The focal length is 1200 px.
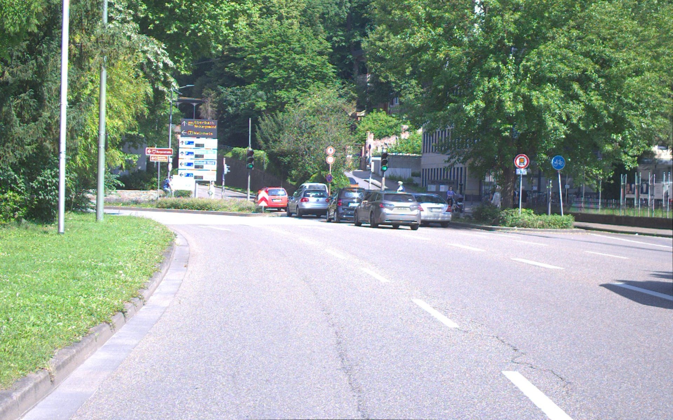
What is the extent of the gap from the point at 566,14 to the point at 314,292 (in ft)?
117

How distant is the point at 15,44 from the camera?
2243cm

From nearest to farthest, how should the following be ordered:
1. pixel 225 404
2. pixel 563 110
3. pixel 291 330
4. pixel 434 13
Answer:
pixel 225 404, pixel 291 330, pixel 563 110, pixel 434 13

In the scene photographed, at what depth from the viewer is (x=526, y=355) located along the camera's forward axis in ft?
35.2

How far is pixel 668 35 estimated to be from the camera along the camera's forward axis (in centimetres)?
5058

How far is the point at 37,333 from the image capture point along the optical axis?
10.1 metres

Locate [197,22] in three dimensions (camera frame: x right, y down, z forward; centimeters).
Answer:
(-910, -1211, 8000)

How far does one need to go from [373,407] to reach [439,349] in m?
2.88

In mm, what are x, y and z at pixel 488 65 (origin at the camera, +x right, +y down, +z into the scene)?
(6304, -5707, 49259)

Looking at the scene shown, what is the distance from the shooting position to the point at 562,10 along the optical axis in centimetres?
4830

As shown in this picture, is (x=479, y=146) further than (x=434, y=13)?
Yes

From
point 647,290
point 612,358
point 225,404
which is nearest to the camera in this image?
point 225,404

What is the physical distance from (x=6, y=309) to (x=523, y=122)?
41059mm

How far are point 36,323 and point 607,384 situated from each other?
16.1ft

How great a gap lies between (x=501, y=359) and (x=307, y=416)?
123 inches

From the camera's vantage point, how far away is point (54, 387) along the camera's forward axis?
8589mm

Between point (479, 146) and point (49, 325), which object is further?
point (479, 146)

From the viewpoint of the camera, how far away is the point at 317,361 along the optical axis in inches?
406

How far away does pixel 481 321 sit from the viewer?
13.4 metres

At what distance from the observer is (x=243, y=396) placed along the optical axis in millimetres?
8660

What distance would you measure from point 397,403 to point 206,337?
143 inches

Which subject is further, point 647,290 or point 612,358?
point 647,290

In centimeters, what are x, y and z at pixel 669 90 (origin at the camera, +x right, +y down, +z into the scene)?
(1422, -486, 5100)
